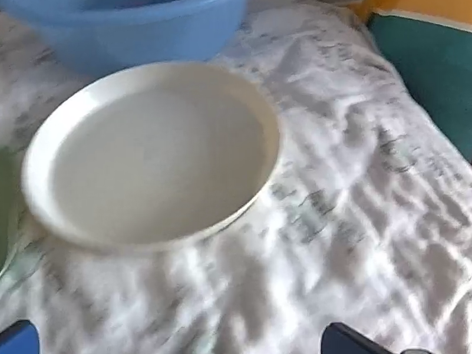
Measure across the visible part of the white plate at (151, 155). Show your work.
Physical span ≈ 18.9 cm
Edge pixels: (25, 195), (278, 120)
Span in the image = sqrt((278 - 25)^2 + (195 - 120)^2) = 264 px
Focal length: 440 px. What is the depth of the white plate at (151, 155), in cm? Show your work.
Distance from the camera = focal length * physical span / span in the image = 440 * 18.9 / 264 = 31.5 cm
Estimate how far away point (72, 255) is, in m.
0.277
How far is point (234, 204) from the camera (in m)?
0.283
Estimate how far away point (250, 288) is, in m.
0.243
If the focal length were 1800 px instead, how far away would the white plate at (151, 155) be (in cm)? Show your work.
Distance from the camera = focal length * physical span / span in the image = 1800 * 18.9 / 264 = 128.9 cm
